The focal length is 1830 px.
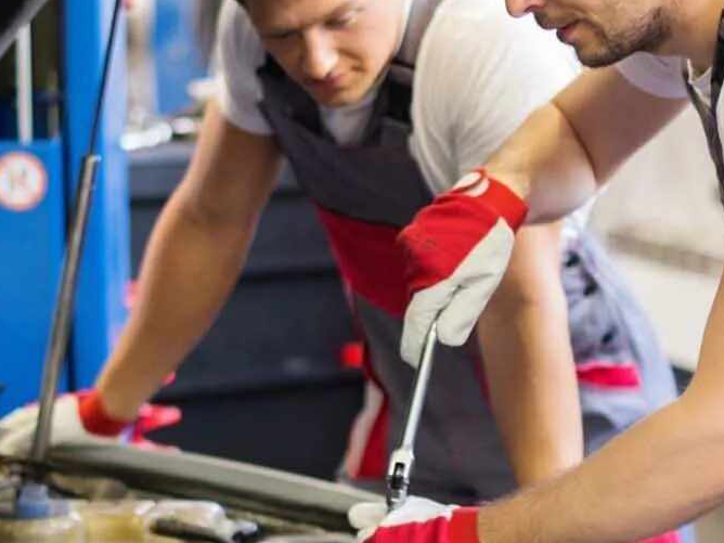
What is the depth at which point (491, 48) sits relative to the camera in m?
2.42

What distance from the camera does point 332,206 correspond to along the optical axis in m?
2.77

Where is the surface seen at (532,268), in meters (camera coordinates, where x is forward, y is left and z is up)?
(2.35, -0.22, 0.00)

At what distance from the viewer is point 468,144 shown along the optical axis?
2.43 metres

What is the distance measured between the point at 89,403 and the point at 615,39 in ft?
4.41

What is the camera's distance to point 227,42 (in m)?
2.69

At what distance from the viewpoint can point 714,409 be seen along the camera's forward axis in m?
1.71

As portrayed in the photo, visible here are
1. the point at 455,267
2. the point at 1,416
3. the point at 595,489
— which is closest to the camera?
the point at 595,489

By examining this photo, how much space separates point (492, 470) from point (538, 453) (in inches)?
16.5

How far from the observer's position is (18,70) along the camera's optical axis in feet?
12.3

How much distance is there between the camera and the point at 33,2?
2.40 meters

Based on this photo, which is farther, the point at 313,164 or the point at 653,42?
the point at 313,164

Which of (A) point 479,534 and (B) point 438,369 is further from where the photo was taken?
(B) point 438,369

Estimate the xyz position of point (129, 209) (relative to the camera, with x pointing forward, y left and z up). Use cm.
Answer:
(477, 61, 16)

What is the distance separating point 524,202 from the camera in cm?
217

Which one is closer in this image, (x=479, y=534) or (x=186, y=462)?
(x=479, y=534)

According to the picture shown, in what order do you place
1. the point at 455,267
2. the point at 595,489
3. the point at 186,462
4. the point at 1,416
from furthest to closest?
the point at 1,416 > the point at 186,462 > the point at 455,267 > the point at 595,489

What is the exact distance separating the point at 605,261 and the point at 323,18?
76 cm

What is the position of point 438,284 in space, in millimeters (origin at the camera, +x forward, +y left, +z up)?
(2117, -88, -15)

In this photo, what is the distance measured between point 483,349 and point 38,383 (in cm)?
166

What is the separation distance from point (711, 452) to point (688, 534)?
45.6 inches

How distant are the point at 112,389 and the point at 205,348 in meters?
1.92

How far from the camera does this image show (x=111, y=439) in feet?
9.09
